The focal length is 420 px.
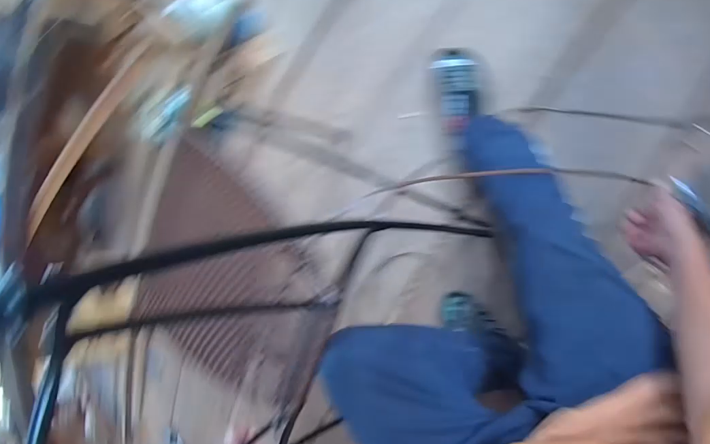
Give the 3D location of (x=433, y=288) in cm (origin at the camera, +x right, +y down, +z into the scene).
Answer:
(17.1, 14.6, 90.1)

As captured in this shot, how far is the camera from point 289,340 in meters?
0.530

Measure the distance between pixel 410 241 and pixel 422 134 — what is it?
24.3 cm

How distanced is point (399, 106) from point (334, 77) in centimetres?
25.6

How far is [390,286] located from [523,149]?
460 mm

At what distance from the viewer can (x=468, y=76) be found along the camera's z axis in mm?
826

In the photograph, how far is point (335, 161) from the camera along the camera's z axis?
0.915 metres

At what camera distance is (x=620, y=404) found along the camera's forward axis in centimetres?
32.3

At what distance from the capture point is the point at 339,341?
0.521 m

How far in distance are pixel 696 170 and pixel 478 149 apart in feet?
1.452

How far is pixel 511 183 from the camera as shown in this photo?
1.929ft

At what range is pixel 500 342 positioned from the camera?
0.713 meters

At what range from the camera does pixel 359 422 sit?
0.505m

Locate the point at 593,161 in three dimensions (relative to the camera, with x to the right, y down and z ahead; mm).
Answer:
(438, -125, 689)

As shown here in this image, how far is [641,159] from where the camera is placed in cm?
65.4

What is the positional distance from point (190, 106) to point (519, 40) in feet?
2.798

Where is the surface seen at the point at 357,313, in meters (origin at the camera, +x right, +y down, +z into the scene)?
(0.002, 0.228, 1.037)
